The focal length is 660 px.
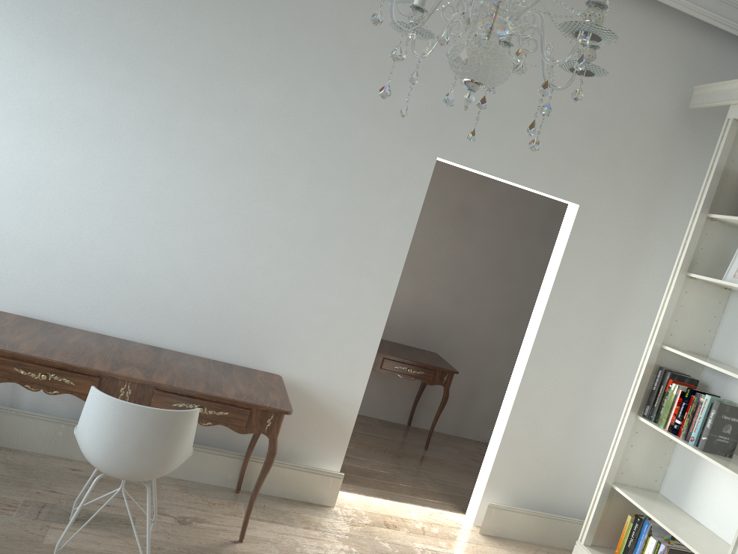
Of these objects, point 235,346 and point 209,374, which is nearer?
point 209,374

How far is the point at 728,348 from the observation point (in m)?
3.59

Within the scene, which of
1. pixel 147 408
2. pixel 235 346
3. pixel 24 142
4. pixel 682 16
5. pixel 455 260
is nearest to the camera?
pixel 147 408

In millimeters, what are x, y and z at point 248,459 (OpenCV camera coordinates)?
(-633, 955, 3474)

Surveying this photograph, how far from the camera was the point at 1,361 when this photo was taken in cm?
266

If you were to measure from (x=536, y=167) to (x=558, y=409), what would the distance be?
1.45 meters

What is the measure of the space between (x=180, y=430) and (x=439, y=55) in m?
2.28

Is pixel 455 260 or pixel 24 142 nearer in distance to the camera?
pixel 24 142

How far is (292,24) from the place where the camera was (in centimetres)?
330

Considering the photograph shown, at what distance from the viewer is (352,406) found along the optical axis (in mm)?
3705

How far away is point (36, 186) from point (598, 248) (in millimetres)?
3032

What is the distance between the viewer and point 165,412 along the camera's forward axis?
2422 mm

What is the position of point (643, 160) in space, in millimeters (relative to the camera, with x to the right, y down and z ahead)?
(1591, -675, 3861)

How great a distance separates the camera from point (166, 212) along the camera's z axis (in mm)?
3313

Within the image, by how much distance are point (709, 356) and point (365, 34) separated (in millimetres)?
2558

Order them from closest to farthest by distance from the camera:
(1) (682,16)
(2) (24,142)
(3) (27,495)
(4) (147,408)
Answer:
(4) (147,408) → (3) (27,495) → (2) (24,142) → (1) (682,16)

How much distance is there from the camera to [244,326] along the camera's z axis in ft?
11.5

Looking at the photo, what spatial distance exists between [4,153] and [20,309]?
0.75m

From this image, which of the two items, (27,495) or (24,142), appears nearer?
(27,495)

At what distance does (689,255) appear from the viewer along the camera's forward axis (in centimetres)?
355

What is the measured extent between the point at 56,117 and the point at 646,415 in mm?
3375

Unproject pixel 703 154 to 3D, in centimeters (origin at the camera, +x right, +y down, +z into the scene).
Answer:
(198, -72, 395)

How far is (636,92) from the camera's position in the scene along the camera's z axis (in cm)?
378
